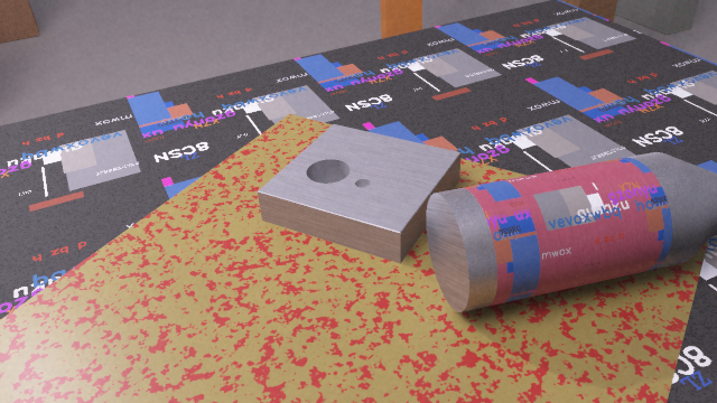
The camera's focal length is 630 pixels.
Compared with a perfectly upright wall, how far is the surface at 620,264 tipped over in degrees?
Approximately 8 deg
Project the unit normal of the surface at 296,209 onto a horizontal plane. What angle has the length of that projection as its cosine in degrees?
Approximately 0 deg
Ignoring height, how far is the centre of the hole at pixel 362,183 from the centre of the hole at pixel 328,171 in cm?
Approximately 2.8 cm
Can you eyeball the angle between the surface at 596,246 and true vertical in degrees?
Approximately 20 deg
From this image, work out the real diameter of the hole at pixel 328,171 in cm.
Approximately 3.0 cm
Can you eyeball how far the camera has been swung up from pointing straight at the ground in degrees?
Approximately 54 deg
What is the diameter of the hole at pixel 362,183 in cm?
Approximately 1.0 cm
